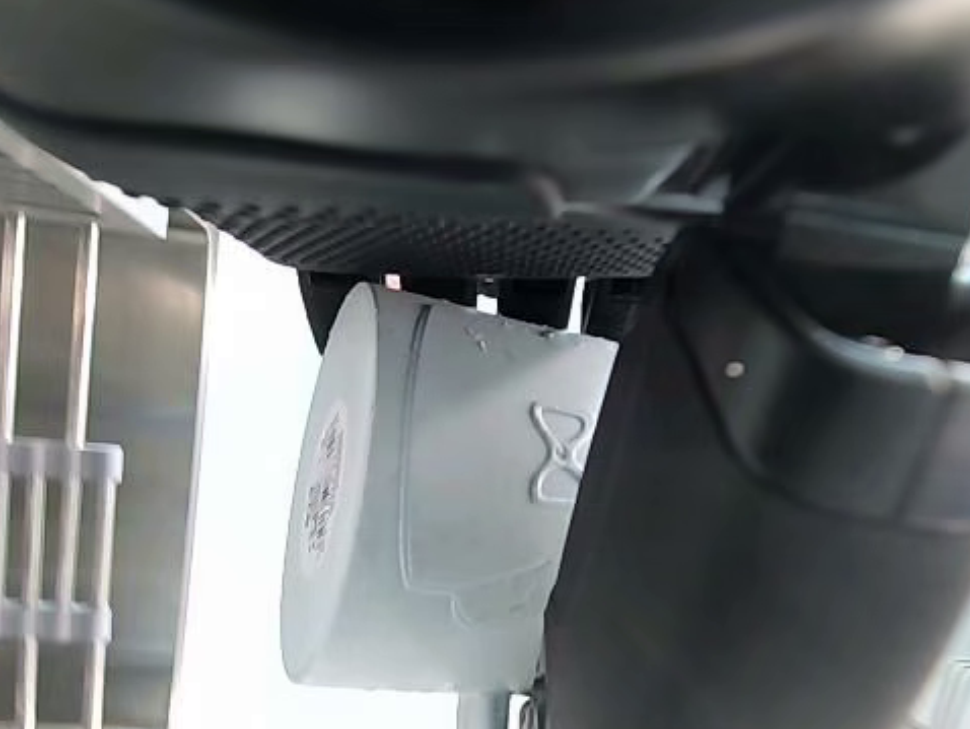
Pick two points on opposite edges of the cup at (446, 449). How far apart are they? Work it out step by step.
True span ≈ 5.8 cm
Opposite edges: (389, 688), (479, 311)
Span in the image = sqrt((479 - 389)^2 + (688 - 311)^2) = 388 px
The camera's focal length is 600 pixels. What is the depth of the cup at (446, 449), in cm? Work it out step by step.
Distance from the camera = focal length * true span / span in the image = 600 * 5.8 / 388 = 9.0 cm
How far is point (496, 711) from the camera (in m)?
0.091
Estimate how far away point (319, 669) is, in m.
0.086
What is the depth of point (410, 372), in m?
0.085
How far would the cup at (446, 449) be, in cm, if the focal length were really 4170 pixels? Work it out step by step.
Distance from the camera = focal length * true span / span in the image = 4170 * 5.8 / 388 = 62.3 cm
